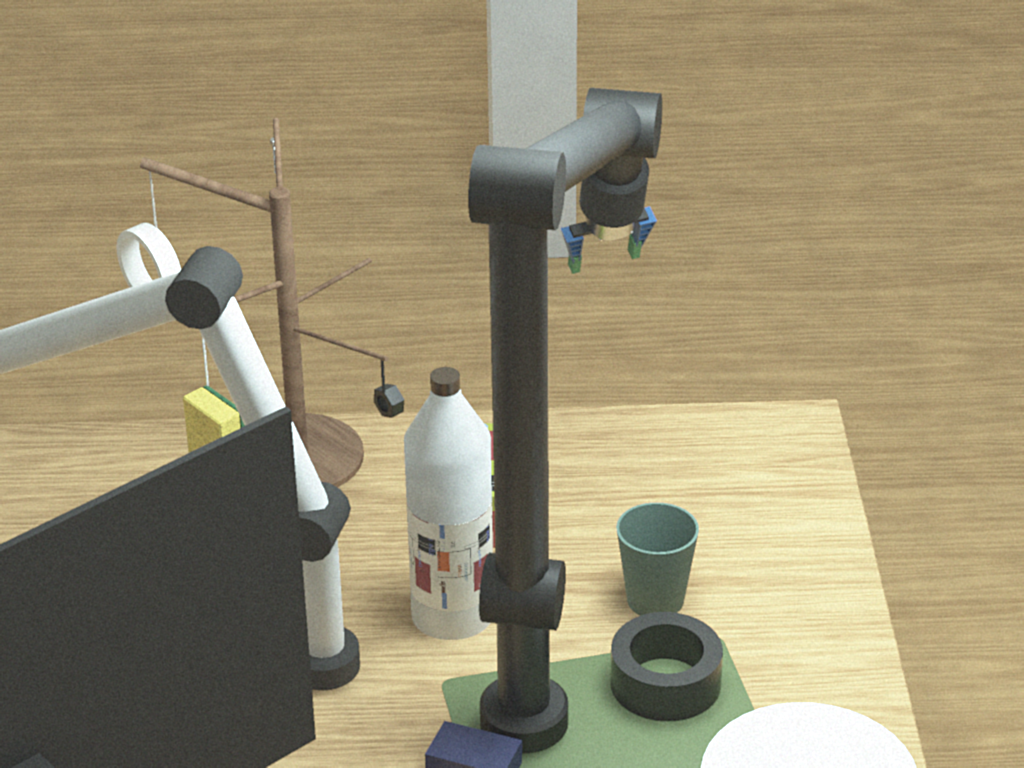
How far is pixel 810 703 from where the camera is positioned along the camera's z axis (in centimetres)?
255.4

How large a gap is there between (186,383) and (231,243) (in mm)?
438

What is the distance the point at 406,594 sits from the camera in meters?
2.733

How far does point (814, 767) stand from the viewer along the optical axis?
2501mm

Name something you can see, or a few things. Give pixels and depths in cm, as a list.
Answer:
- cup [656,555]: 262.9 cm

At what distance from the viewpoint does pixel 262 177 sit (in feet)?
15.653

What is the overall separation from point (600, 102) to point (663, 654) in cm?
57.6

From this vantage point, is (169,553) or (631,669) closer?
(169,553)

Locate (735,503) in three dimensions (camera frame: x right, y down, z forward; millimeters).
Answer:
(252, 135, 2856)

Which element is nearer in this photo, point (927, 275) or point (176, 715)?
point (176, 715)

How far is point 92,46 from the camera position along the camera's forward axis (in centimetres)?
520.8

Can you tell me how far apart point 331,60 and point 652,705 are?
281.9cm

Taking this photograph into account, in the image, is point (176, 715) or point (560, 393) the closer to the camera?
point (176, 715)

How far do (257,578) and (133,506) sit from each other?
180 millimetres

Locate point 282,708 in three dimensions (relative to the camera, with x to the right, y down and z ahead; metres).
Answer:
(-0.211, 0.298, 2.327)

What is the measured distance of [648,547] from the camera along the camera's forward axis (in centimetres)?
272.0

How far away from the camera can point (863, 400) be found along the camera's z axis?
4.166 metres

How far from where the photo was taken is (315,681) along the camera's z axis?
2598 mm
